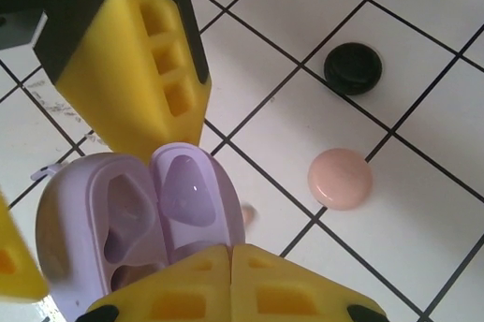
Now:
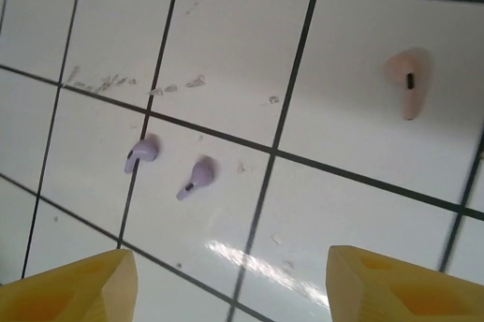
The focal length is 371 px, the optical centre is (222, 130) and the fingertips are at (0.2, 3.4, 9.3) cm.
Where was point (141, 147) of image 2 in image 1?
[55, 168]
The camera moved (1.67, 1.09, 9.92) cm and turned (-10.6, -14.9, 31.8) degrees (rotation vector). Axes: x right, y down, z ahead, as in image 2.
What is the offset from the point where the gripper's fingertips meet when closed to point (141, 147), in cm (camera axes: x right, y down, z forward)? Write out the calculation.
In image 1: (55, 168)
Lens distortion: small
Without the rotation = (55, 168) rotated by (10.6, 14.9, -31.8) degrees = (181, 152)
Parallax in x = 181 − 141 = 40 px
Pixels from centre = 181 − 222 = -41 px
Depth = (focal length × move right − pixels from centre × move ahead) ÷ parallax = (371 × 1.67 − (-41) × 9.92) ÷ 40 = (619.57 − (-406.72)) ÷ 40 = 1026.29 ÷ 40 = 25.7 cm
Right of the camera = (x − centre x) × depth ÷ focal length = (141 − 222) × 25.7 ÷ 371 = -5.6 cm
Down from the camera = (y − centre y) × depth ÷ focal length = (147 − 130) × 25.7 ÷ 371 = 1.2 cm
Offset = (right, down, depth) − fingertips = (-5.6, 1.2, 25.7) − (0.2, 3.4, 9.3) = (-5.8, -2.2, 16.4) cm
Between the fingers? no
